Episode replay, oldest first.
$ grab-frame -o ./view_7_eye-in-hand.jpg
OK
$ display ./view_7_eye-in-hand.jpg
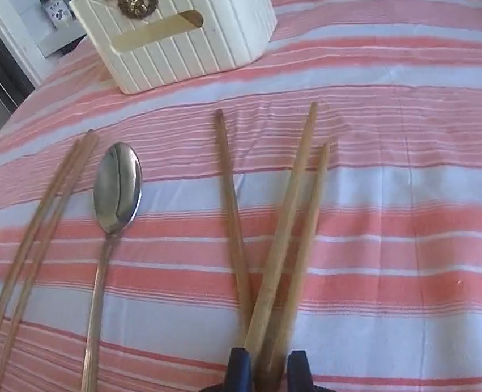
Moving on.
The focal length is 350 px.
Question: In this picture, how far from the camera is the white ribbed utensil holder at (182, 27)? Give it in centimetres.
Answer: 27.5 cm

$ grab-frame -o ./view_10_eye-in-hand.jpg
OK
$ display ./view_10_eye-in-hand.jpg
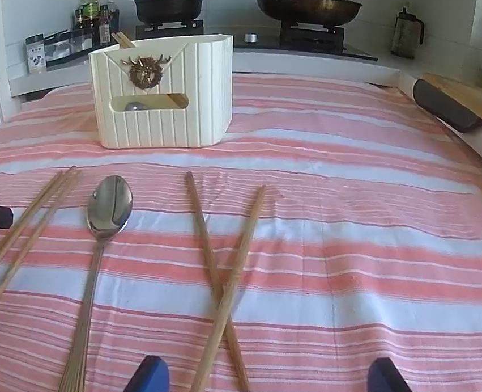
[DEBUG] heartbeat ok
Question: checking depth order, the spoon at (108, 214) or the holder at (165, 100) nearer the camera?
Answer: the spoon

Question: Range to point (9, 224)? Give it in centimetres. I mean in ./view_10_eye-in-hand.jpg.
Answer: 26.2 cm

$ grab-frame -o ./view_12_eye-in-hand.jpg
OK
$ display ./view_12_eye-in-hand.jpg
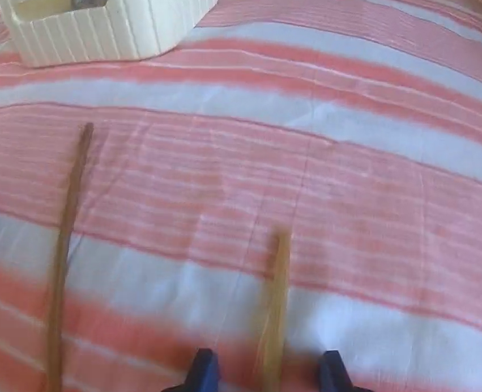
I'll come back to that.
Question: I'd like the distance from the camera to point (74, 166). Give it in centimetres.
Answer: 17.5 cm

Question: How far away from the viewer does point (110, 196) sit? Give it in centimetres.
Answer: 16.1 cm

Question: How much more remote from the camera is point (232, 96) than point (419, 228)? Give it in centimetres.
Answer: 5.5 cm

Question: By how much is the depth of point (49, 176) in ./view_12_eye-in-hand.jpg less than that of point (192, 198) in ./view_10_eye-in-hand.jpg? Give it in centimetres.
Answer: 13.1 cm

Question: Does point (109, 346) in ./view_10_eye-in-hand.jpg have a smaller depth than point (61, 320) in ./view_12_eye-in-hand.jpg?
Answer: nope

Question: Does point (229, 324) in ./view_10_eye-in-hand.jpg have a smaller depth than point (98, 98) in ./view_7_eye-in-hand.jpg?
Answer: yep

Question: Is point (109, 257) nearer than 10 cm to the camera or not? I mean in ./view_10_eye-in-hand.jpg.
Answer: nope

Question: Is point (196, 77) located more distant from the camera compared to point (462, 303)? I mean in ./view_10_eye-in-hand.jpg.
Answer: yep

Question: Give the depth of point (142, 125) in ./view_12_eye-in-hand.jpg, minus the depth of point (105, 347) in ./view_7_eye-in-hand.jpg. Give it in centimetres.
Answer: 3.5 cm

